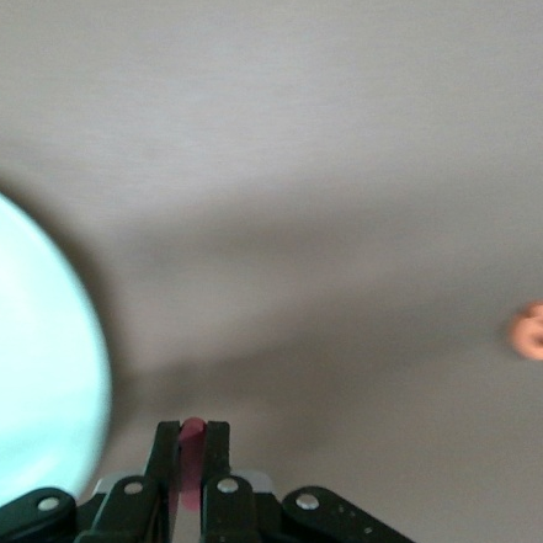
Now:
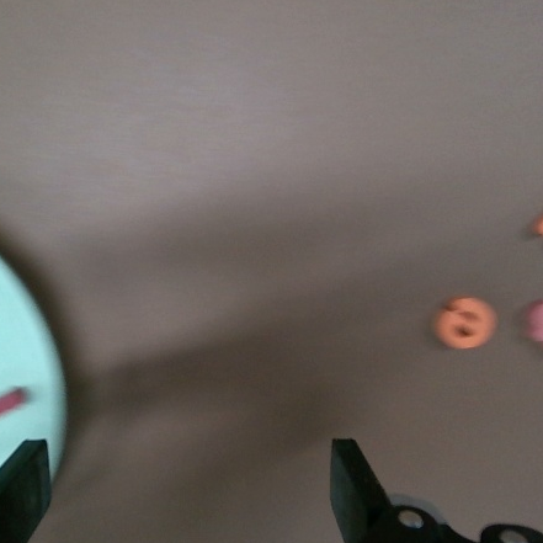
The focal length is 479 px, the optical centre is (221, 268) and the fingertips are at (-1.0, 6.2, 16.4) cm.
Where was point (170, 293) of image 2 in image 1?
[223, 285]
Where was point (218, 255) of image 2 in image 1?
[275, 246]
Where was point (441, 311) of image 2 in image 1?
[519, 317]
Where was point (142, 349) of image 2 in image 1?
[191, 343]
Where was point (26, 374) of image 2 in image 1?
[72, 365]
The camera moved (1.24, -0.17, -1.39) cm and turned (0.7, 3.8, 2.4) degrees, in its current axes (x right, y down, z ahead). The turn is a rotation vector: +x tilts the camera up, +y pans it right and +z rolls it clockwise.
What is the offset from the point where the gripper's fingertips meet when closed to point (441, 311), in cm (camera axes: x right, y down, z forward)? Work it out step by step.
In image 1: (519, 317)
Lens distortion: small
With the camera's turn undone = (519, 317) rotated by (-0.7, -3.8, -2.4) degrees = (479, 310)
Parallax in x = 479 - 441 = 38 px
Pixels from centre = 479 - 221 = 258 px
Depth = (focal length * move right - pixels from centre * move ahead) / parallax = (479 * 1.24 - 258 * (-1.39)) / 38 = (593.96 - (-358.62)) / 38 = 952.58 / 38 = 25.1 cm
Right of the camera = (x - centre x) * depth / focal length = (441 - 221) * 25.1 / 479 = 11.5 cm
Down from the camera = (y - centre y) * depth / focal length = (311 - 268) * 25.1 / 479 = 2.3 cm
Offset = (right, down, depth) - fingertips = (11.5, 2.3, 25.1) - (-1.0, 6.2, 16.4) = (12.5, -3.9, 8.7) cm
Between the fingers? no
